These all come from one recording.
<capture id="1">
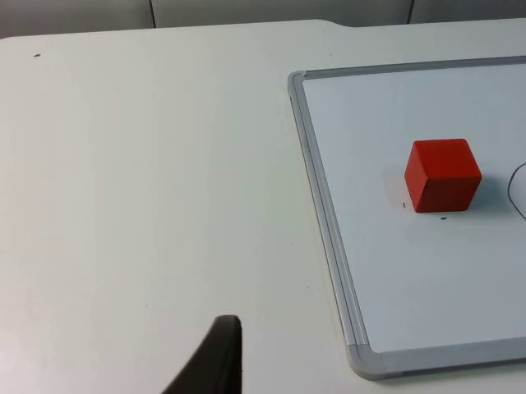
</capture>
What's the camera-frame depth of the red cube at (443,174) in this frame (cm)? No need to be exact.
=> 44 cm
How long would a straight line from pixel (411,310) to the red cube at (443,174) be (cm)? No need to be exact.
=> 12 cm
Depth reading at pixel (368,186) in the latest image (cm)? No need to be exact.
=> 51 cm
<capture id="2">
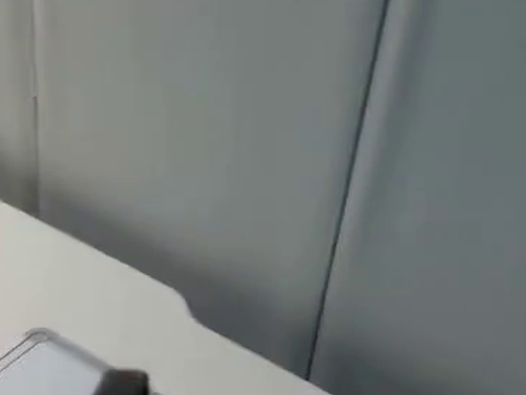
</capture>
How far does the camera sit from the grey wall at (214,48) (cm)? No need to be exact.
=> 82 cm
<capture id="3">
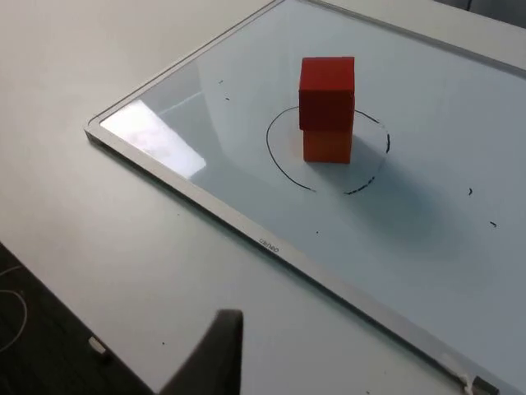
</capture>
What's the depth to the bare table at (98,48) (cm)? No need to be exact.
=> 72 cm
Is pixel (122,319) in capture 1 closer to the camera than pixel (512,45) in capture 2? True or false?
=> True
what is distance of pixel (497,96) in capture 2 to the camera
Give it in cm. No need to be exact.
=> 70 cm
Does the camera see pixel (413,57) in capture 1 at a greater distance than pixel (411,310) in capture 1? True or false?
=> True
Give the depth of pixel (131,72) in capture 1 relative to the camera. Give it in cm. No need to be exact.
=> 65 cm
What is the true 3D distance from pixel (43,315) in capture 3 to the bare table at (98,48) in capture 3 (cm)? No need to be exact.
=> 104 cm
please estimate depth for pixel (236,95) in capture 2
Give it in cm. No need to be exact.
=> 83 cm
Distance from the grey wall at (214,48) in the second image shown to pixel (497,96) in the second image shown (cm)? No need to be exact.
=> 26 cm
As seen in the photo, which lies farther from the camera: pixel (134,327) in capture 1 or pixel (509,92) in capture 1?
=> Pixel (509,92) in capture 1
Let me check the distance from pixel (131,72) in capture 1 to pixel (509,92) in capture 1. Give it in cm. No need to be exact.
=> 47 cm
